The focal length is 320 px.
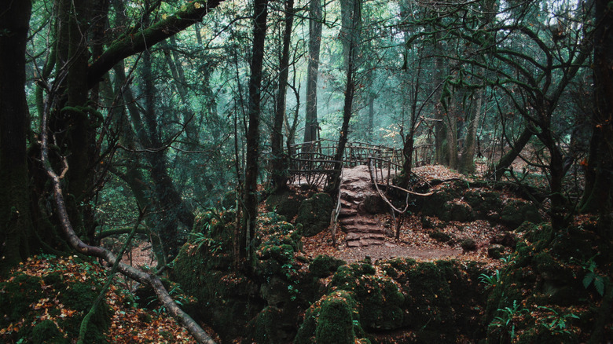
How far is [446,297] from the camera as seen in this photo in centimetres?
641

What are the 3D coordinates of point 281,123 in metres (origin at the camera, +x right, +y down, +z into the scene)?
(-0.74, -1.44, 9.65)

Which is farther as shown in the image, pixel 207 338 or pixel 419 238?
pixel 419 238

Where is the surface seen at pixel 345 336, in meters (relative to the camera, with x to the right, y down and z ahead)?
(0.48, 2.02, 3.96)

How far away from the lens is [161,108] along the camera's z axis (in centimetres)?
1076

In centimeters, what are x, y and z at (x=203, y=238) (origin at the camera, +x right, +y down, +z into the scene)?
(-228, 147, 717)

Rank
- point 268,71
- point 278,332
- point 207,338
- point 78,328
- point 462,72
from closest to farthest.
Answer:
point 207,338 → point 78,328 → point 462,72 → point 278,332 → point 268,71

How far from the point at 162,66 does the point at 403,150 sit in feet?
28.2

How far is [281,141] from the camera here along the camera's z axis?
10.0 m

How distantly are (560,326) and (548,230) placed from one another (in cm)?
174

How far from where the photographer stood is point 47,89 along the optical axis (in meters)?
4.30

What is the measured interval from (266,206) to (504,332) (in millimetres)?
7269

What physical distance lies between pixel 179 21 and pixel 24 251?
3.72 meters

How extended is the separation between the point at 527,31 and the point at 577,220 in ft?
10.3

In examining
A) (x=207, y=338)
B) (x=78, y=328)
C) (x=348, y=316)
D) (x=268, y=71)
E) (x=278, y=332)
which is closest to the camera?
(x=207, y=338)

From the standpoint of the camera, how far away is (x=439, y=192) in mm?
10062

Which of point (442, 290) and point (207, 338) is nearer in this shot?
point (207, 338)

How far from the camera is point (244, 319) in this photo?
257 inches

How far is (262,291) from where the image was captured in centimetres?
644

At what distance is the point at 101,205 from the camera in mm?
12023

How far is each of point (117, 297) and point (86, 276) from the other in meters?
0.65

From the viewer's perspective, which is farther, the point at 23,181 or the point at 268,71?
the point at 268,71

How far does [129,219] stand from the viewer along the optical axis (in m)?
11.6
